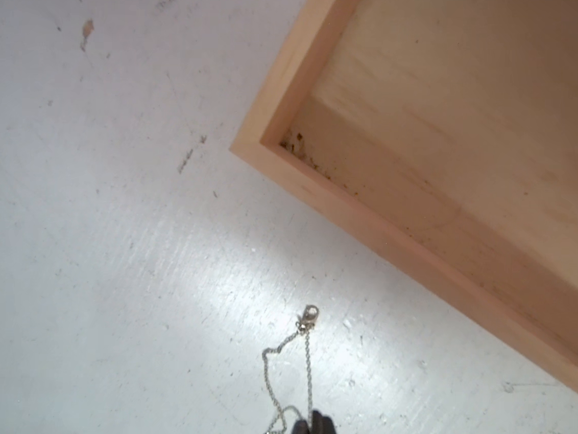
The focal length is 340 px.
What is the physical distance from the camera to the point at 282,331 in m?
0.15

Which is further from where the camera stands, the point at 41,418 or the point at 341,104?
the point at 41,418

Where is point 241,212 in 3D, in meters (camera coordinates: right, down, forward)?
(-0.020, -0.001, 0.146)

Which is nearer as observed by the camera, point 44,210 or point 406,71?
point 406,71

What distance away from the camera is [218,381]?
0.16 metres

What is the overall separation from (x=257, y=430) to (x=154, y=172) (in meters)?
0.12

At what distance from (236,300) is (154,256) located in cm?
3.9

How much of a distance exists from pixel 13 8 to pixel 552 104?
20.6 centimetres

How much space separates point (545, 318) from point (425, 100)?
0.10 m

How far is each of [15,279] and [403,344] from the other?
178 millimetres

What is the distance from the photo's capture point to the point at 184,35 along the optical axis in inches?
5.41

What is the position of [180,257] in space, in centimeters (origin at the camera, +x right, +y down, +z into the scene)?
(-4.7, 1.7, 15.3)

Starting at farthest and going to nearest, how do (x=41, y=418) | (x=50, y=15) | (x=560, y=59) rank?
(x=41, y=418) → (x=50, y=15) → (x=560, y=59)

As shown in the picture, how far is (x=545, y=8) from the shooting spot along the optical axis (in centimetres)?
11.6

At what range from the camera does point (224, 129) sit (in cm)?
14.1

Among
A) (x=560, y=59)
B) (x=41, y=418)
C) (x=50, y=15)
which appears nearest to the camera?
(x=560, y=59)

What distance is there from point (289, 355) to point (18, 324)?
129 millimetres

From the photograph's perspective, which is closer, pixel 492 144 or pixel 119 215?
pixel 492 144

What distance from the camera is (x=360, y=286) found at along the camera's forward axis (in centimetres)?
14.4

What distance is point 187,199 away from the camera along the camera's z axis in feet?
0.49

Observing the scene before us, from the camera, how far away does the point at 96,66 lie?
14.5cm

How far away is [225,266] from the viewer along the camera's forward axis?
0.493 ft

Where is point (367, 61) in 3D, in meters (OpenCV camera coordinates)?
(0.029, -0.053, 0.128)
